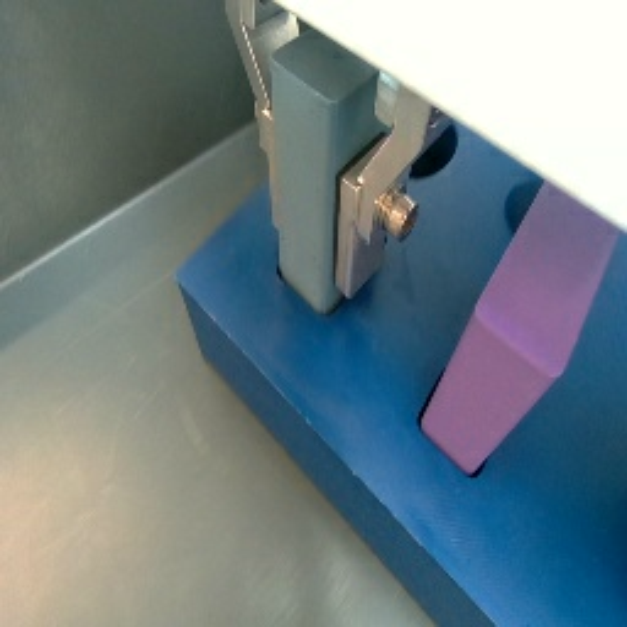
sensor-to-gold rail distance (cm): No gold rail in view
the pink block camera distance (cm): 9
